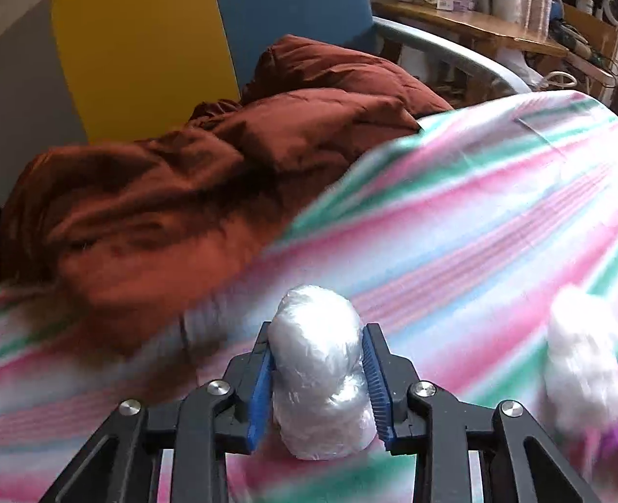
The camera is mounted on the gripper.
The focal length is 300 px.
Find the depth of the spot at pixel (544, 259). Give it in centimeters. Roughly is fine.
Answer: 15
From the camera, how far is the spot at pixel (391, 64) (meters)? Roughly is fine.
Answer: 0.39
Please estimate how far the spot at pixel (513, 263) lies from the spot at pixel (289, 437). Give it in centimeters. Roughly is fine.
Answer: 15
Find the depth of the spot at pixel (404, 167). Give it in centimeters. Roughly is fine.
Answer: 20
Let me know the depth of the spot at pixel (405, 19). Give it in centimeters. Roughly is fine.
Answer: 71
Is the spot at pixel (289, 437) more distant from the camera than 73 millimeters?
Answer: yes
